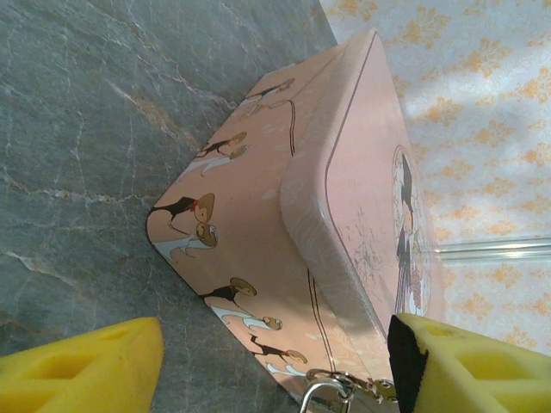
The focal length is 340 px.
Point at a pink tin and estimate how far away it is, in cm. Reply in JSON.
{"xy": [294, 224], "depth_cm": 10.8}
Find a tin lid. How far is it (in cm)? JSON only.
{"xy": [356, 219], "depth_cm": 12.8}
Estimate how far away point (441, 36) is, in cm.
43.1
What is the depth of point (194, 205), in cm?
13.6
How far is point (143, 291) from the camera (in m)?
0.14
